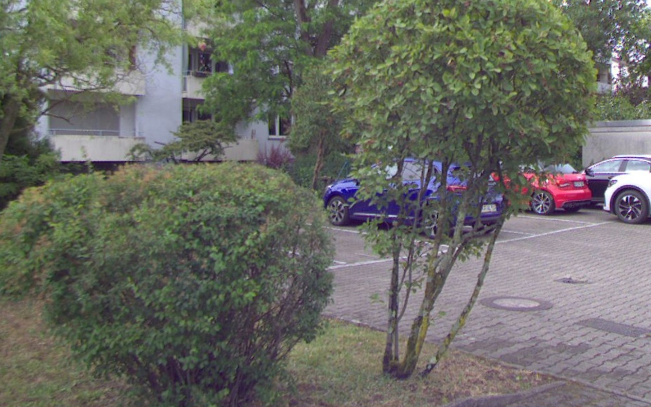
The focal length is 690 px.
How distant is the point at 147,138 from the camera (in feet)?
102

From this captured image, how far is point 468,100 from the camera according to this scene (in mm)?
3649

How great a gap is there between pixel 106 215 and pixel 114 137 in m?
27.3

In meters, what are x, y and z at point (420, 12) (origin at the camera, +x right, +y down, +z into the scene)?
(0.54, -1.04, 3.79)

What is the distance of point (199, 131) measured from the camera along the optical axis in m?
29.1

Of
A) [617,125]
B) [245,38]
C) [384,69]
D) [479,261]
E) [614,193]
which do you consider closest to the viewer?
[384,69]

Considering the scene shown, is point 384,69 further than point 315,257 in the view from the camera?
No

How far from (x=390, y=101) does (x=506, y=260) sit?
271 inches

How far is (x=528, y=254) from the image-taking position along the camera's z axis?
10593 millimetres

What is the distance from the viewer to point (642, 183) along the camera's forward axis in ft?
47.7

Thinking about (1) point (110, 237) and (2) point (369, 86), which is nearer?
(1) point (110, 237)

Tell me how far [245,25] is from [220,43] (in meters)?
1.20

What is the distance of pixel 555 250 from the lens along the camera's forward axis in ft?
36.4

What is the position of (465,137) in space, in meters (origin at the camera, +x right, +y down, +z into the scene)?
(0.88, -0.40, 4.25)

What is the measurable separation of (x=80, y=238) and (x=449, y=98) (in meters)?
1.94

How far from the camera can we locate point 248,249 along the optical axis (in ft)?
35.9

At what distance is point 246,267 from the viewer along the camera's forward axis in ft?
30.4

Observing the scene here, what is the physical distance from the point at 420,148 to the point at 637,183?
12118 millimetres

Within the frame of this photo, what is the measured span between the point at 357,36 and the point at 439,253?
6.81 m

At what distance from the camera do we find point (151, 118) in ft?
103

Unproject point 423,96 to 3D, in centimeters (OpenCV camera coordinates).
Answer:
(60, -63, 414)

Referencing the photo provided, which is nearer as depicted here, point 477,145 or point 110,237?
point 110,237

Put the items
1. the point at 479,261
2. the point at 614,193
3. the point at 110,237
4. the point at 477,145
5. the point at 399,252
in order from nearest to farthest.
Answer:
the point at 110,237 → the point at 477,145 → the point at 479,261 → the point at 399,252 → the point at 614,193
